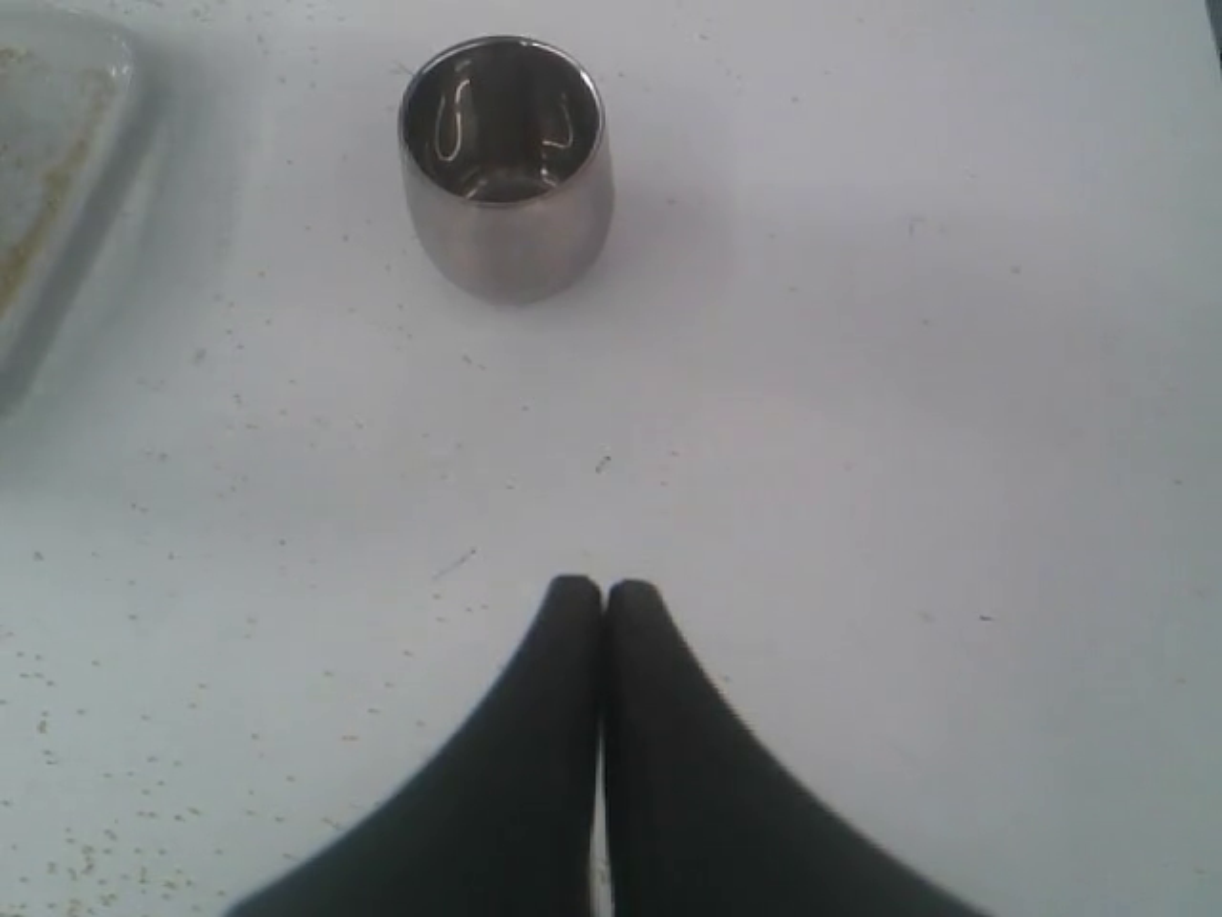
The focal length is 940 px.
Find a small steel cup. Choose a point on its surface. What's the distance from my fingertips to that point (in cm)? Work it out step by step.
Where the fingertips would meet: pixel (605, 671), depth ≈ 12.0 cm
Small steel cup: pixel (503, 123), depth ≈ 34.4 cm
Ahead = object depth − fingertip depth = 34.4 − 12.0 = 22.4 cm
Right of the fingertips ≈ -3.8 cm
Down from the fingertips ≈ -14.0 cm
Total distance = √(ahead² + right² + down²) = √(22.4² + (-3.8)² + (-14.0)²) = 26.7 cm
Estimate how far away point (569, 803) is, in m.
0.071
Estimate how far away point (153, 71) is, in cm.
41.3
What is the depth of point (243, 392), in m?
0.355
